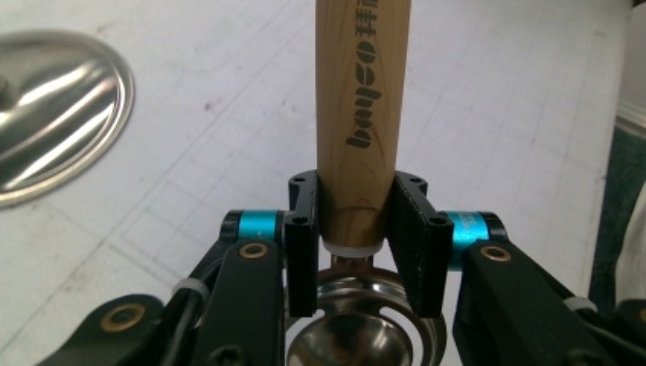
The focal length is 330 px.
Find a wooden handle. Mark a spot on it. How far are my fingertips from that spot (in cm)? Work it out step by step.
Where the fingertips would meet: at (351, 205), depth ≈ 11.4 cm
Wooden handle: at (361, 26), depth ≈ 8.2 cm
Forward = object depth - fingertip depth = 8.2 - 11.4 = -3.2 cm
Right of the fingertips ≈ 0.0 cm
Down from the fingertips ≈ -4.6 cm
Total distance = √(forward² + right² + down²) = √((-3.2)² + 0.0² + (-4.6)²) = 5.6 cm
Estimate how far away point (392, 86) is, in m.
0.084
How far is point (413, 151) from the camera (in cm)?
22.5
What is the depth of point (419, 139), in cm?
23.0
